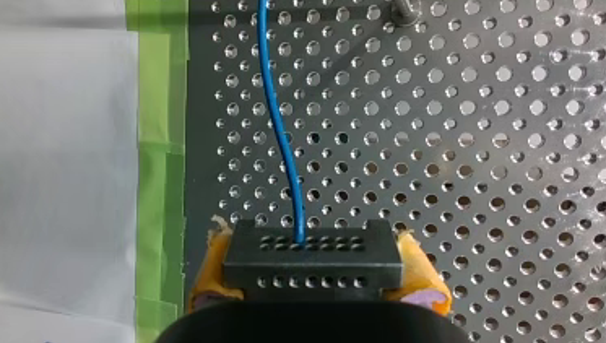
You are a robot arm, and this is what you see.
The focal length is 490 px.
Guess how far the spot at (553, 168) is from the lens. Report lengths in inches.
11.8 inches

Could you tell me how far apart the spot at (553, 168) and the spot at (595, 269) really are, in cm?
6.9 centimeters

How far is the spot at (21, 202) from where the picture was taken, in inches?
17.2 inches

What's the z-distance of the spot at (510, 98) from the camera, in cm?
30.1 centimeters

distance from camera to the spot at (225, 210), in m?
0.365 meters

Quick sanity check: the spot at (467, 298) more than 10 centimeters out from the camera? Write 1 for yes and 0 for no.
1

